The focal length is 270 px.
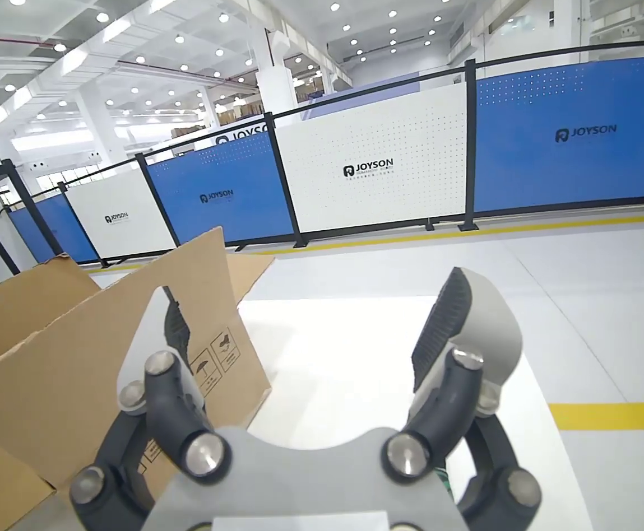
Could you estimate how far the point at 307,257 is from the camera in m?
2.342

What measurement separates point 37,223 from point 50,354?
81.5cm

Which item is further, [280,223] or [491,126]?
[280,223]

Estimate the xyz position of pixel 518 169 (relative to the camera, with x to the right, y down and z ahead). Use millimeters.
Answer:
(1458, -697, 1949)

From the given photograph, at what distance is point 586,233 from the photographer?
1714mm

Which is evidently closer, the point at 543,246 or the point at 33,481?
the point at 33,481

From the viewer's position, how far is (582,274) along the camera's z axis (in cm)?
140.9

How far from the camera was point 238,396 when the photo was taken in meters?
0.356

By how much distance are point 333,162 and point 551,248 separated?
1660mm

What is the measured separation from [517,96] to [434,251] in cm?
119.8

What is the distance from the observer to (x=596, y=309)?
46.79 inches

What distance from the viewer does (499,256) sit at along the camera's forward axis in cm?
174.2

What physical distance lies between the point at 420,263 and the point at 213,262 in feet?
5.766

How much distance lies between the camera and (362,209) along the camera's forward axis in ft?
7.885

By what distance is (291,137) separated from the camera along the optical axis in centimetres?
222.4

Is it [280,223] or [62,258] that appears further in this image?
[280,223]

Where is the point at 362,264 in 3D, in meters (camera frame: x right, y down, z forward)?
(0.290, 0.016, 2.047)

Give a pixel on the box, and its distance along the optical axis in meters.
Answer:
(79,343), 0.202 meters
